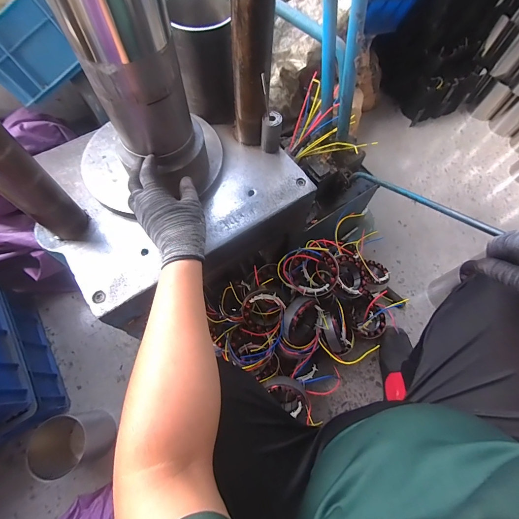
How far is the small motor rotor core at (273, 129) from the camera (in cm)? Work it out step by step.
Edge pixels: (273, 110), (269, 153)
Real span ≈ 8.7 cm
Span in pixels = sqrt((273 - 269)^2 + (153 - 110)^2) = 43 px
Focal length ≈ 290 px
Depth = focal length * real span / span in pixels = 290 * 8.7 / 43 = 58.7 cm
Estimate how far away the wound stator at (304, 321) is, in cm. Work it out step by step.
Edge pixels: (301, 295), (301, 347)
Real span ≈ 12.5 cm
Span in pixels = 347 - 295 = 52 px
Depth = focal length * real span / span in pixels = 290 * 12.5 / 52 = 69.7 cm
